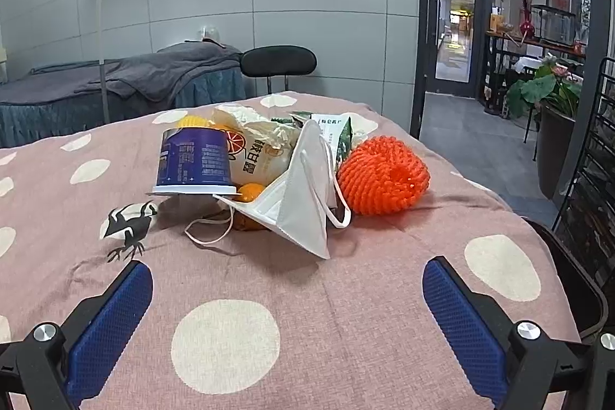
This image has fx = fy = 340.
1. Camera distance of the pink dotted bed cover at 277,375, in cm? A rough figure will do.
Around 15 cm.
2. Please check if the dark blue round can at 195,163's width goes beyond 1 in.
yes
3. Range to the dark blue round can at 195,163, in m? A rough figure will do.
Estimated at 0.29 m.
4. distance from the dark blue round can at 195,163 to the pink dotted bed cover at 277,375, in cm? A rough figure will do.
It's about 19 cm.
